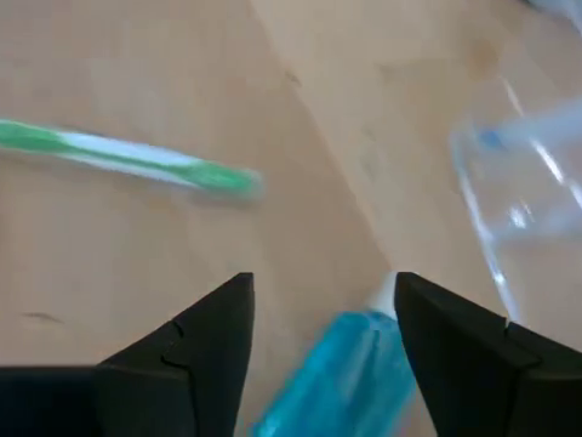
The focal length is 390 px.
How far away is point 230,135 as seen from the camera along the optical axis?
0.18 meters

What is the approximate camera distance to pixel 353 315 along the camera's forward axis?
0.15m

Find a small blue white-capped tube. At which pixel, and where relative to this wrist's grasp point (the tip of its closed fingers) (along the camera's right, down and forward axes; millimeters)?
(340, 357), offset (8, 30, 28)

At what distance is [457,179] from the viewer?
0.18m

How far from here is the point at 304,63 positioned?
0.20 metres

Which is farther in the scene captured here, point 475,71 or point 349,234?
point 475,71

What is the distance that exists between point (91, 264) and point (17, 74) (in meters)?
0.11

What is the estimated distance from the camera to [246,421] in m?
0.13

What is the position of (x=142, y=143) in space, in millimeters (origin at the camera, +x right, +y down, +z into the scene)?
(-66, -33, 174)

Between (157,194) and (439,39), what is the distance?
0.582 feet

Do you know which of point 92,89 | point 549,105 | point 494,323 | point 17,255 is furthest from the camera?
point 549,105

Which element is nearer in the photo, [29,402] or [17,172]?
[29,402]

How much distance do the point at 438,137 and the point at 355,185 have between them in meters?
0.05

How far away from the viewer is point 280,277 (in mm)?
154

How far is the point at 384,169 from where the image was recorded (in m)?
0.18

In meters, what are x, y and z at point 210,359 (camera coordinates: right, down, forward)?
(-0.013, 0.024, 0.065)

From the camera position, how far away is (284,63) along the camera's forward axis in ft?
0.66
